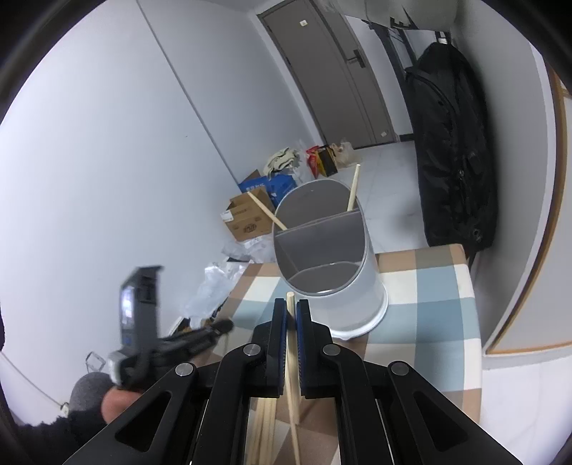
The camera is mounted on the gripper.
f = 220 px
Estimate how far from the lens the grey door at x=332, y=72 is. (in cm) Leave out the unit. 173.5
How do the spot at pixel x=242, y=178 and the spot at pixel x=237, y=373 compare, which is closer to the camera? spot at pixel x=237, y=373
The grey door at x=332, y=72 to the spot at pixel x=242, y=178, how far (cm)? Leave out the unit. 157.6
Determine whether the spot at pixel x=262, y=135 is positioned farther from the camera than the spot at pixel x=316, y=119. No
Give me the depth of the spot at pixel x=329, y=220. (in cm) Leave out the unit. 24.2
